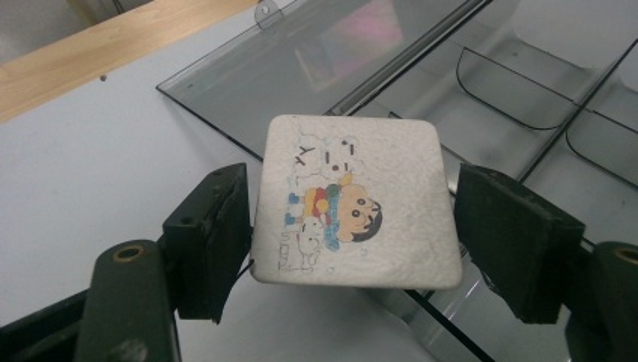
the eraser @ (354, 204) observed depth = 9 centimetres
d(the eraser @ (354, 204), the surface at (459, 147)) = 10 centimetres
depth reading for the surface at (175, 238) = 6 centimetres
